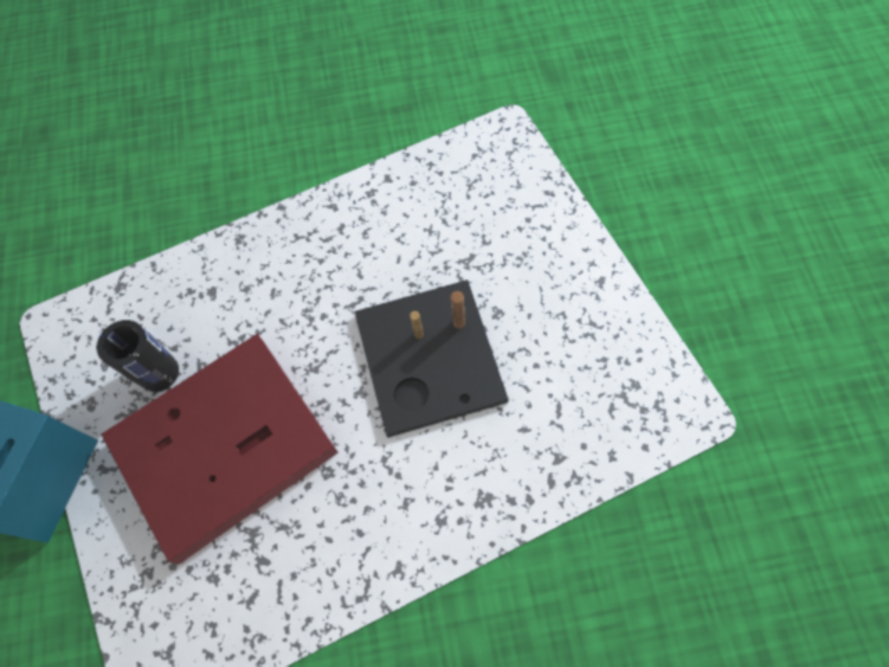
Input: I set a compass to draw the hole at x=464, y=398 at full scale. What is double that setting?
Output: 0.7 centimeters
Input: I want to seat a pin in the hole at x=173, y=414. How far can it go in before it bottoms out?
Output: 0.5 centimeters
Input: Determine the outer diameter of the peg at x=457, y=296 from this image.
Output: 0.8 centimeters
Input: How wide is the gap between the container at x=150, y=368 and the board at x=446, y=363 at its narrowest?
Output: 13.1 centimeters
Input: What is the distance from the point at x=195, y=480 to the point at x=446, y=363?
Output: 18.1 centimeters
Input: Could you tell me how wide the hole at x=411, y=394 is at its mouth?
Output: 2.4 centimeters
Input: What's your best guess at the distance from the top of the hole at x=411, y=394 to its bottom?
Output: 0.6 centimeters
